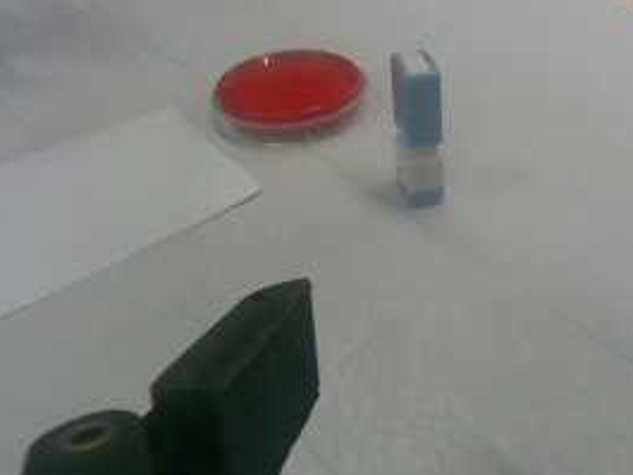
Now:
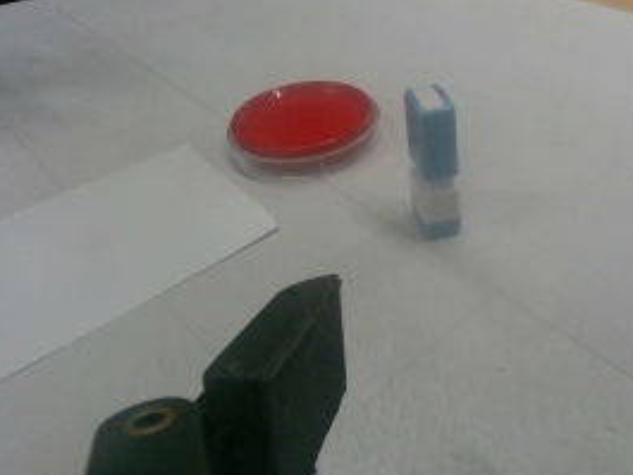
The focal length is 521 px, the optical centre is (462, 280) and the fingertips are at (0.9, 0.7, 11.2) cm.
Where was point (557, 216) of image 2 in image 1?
[542, 189]
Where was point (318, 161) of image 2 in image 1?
[304, 127]
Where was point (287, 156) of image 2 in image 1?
[272, 121]
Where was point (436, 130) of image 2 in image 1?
[421, 95]
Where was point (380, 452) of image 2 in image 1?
[354, 409]
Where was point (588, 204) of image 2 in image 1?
[573, 179]
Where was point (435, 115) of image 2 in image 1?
[421, 80]
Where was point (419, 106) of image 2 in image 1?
[404, 69]
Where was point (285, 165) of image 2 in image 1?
[270, 131]
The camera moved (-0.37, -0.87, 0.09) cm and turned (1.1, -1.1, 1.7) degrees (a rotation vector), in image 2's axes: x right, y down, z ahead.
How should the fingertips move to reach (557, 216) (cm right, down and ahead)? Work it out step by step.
Same point in image 1: (542, 189)
Lens distortion: small
With the camera's turn undone = (542, 189) rotated by (-1.1, 1.1, -1.7) degrees = (549, 197)
Disparity in y = 197 - 216 = -19 px
Pixels from centre = 197 - 280 = -83 px
Depth = (focal length * move down - pixels from centre * move ahead) / disparity = (521 * (-0.87) - (-83) * 0.09) / (-19) = (-453.27 - (-7.47)) / (-19) = -445.8 / (-19) = 23.5 cm
Right of the camera = (x - centre x) * depth / focal length = (557 - 462) * 23.5 / 521 = 4.3 cm
Down from the camera = (y - centre y) * depth / focal length = (216 - 280) * 23.5 / 521 = -2.9 cm
Offset = (right, down, depth) - fingertips = (4.3, -2.9, 23.5) - (0.9, 0.7, 11.2) = (3.4, -3.6, 12.3) cm
Between the fingers? no
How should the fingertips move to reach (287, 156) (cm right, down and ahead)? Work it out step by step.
Same point in image 1: (272, 121)
Lens distortion: small
With the camera's turn undone = (272, 121) rotated by (-1.1, 1.1, -1.7) degrees = (280, 138)
Disparity in y = 138 - 156 = -18 px
Pixels from centre = 138 - 280 = -142 px
Depth = (focal length * move down - pixels from centre * move ahead) / disparity = (521 * (-0.87) - (-142) * 0.09) / (-18) = (-453.27 - (-12.78)) / (-18) = -440.49 / (-18) = 24.5 cm
Right of the camera = (x - centre x) * depth / focal length = (287 - 462) * 24.5 / 521 = -8.2 cm
Down from the camera = (y - centre y) * depth / focal length = (156 - 280) * 24.5 / 521 = -5.8 cm
Offset = (right, down, depth) - fingertips = (-8.2, -5.8, 24.5) - (0.9, 0.7, 11.2) = (-9.1, -6.5, 13.3) cm
Between the fingers? no
